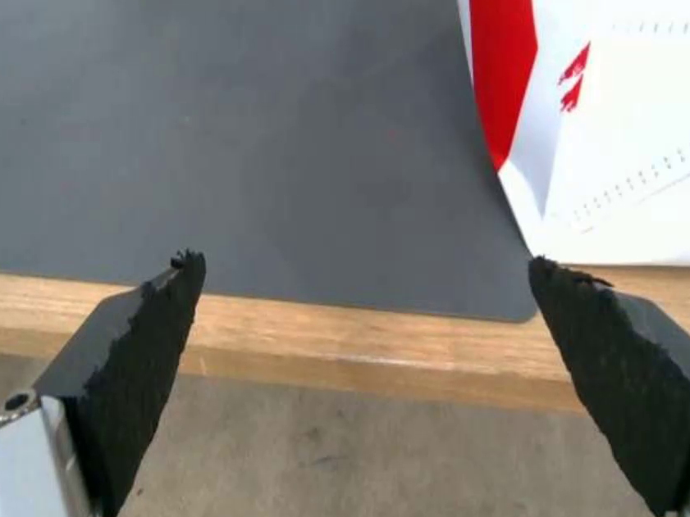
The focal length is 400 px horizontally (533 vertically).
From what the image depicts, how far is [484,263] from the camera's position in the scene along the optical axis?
0.216 meters

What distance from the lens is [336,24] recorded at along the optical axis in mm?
388

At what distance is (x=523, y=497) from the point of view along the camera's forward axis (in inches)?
30.13

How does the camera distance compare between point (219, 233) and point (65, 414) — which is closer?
point (65, 414)

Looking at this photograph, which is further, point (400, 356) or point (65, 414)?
point (400, 356)

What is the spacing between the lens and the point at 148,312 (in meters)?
0.093

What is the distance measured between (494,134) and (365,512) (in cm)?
68.6

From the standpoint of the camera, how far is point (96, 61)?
0.368 meters

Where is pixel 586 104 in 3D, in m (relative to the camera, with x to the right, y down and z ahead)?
(0.103, -0.049, 0.172)

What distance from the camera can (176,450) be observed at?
85.1 cm

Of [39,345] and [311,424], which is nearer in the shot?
[39,345]

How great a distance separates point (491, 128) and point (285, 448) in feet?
2.449

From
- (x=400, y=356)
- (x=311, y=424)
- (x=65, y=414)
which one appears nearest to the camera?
(x=65, y=414)

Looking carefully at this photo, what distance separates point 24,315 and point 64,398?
19.0 centimetres

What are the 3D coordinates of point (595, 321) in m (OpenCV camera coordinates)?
(0.061, 0.012, 0.098)

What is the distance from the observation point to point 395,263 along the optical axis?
21.9 cm

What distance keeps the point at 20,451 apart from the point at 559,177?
0.207 meters

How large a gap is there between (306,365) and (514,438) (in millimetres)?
780

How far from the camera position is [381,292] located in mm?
207

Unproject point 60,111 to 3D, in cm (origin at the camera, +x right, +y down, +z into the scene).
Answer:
(-23.5, -9.1, 32.4)

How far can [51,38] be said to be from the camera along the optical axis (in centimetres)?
40.0

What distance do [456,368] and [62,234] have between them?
0.791 ft

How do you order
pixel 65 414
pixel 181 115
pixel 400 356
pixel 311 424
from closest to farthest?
1. pixel 65 414
2. pixel 400 356
3. pixel 181 115
4. pixel 311 424
